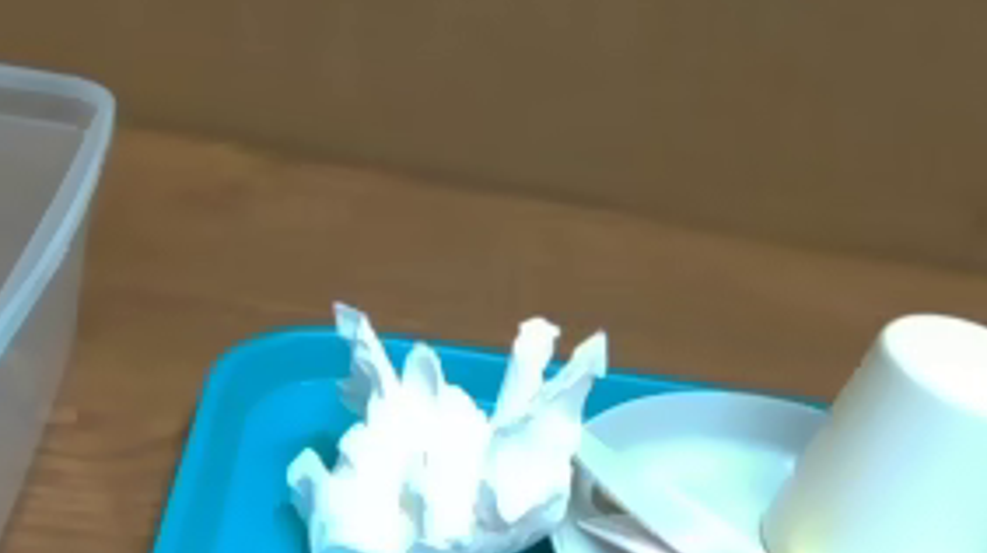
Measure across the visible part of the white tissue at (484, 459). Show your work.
Real size: about 6.6 cm
Opposite edges: (355, 425), (568, 482)
Size in pixels = sqrt((568 - 355)^2 + (482 - 425)^2) = 220 px
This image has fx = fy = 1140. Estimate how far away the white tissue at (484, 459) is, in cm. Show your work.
Depth = focal length * real size / size in pixels = 1140 * 6.6 / 220 = 34.2 cm
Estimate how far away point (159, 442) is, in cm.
38.9
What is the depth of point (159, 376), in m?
0.421
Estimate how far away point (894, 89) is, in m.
0.595
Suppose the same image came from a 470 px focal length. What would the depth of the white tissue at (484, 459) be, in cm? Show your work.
Depth = focal length * real size / size in pixels = 470 * 6.6 / 220 = 14.1 cm
